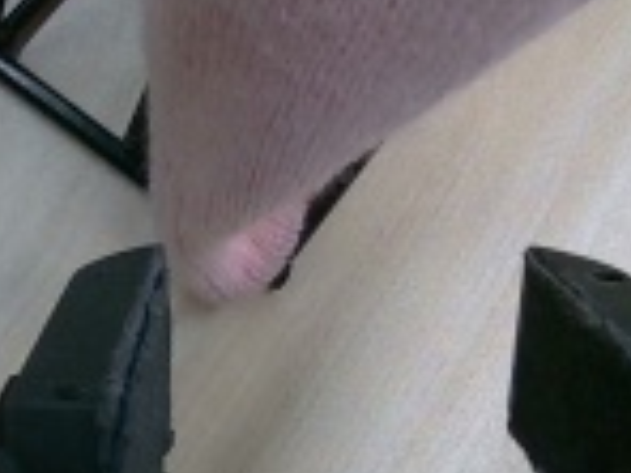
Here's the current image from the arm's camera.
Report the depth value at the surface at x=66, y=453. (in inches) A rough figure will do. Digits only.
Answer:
3
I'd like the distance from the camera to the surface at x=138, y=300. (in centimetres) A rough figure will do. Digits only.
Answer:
9
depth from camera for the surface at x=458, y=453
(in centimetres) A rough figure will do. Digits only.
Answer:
17
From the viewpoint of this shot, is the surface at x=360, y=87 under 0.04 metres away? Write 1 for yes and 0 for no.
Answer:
0
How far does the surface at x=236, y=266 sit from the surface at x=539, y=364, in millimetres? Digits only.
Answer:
58
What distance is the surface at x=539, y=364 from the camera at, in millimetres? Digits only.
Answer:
100
